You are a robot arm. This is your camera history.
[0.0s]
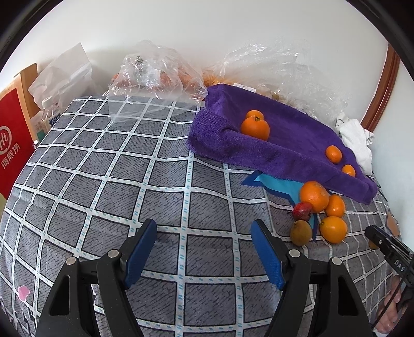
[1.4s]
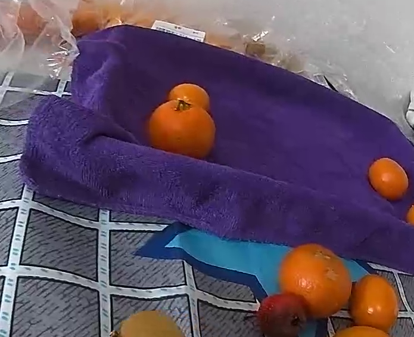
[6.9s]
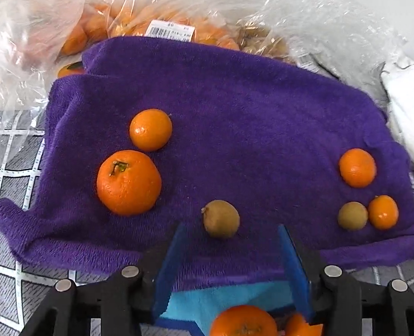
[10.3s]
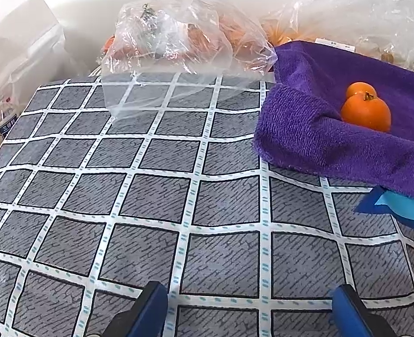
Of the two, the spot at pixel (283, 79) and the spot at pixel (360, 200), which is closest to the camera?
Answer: The spot at pixel (360, 200).
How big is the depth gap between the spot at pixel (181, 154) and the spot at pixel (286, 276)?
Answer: 7.2cm.
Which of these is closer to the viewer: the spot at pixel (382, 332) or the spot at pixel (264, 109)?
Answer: The spot at pixel (382, 332).
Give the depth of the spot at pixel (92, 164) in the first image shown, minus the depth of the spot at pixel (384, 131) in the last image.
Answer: -3.1cm.
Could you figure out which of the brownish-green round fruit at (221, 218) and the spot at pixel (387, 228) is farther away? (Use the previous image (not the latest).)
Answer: The spot at pixel (387, 228).
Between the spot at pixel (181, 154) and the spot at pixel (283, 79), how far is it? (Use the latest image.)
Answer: 11.3cm.
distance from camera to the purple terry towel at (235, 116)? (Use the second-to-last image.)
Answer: 21.9cm.
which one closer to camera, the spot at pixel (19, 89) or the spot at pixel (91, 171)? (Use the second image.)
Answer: The spot at pixel (91, 171).
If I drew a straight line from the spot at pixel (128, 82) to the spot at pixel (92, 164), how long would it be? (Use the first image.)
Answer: 17.7cm.
